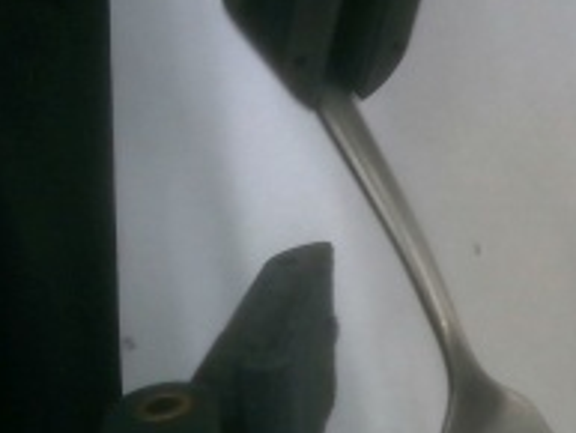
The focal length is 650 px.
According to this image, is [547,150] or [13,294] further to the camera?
[547,150]

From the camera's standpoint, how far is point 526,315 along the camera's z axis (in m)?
0.176

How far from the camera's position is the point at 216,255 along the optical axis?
0.558 ft

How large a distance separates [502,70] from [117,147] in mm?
122

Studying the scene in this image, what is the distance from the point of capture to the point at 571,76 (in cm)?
21.3

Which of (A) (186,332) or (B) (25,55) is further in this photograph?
(B) (25,55)

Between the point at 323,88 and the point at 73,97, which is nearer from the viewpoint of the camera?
the point at 323,88

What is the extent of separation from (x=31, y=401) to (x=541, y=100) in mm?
172

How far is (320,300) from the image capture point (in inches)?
3.63

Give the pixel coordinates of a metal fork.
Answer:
(476,413)

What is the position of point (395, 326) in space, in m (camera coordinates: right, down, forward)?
(0.029, 0.029, 0.169)

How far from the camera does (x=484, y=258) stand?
7.13 inches

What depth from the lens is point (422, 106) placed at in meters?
0.198

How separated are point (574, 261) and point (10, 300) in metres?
0.154

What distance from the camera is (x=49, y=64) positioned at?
0.647 ft

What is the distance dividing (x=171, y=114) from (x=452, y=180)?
0.081 metres

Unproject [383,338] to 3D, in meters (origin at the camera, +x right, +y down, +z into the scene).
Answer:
(0.025, 0.032, 0.168)

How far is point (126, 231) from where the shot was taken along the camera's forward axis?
170 millimetres
